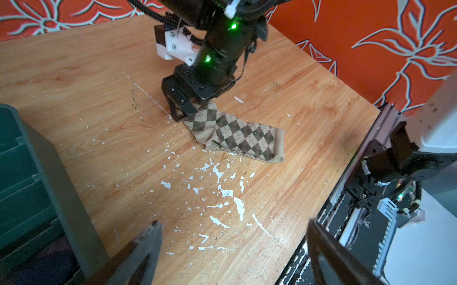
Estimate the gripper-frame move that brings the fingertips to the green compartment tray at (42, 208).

274 mm left / 103 mm down / 107 mm forward

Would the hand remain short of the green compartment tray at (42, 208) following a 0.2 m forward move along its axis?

no

